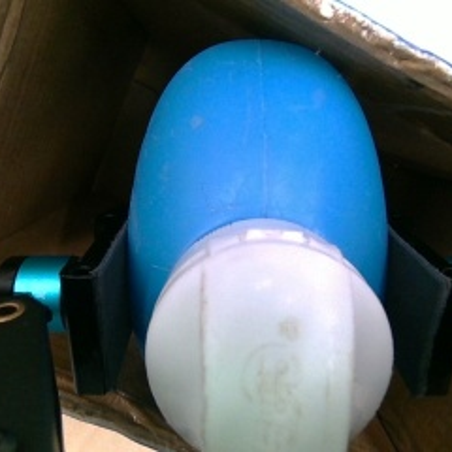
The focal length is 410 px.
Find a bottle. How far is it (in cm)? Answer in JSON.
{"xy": [242, 185], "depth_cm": 7.6}
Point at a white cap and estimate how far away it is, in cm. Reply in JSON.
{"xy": [270, 343], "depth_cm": 5.5}
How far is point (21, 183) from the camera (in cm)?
13.6
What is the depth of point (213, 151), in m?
0.08
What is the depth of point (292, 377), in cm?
5.5
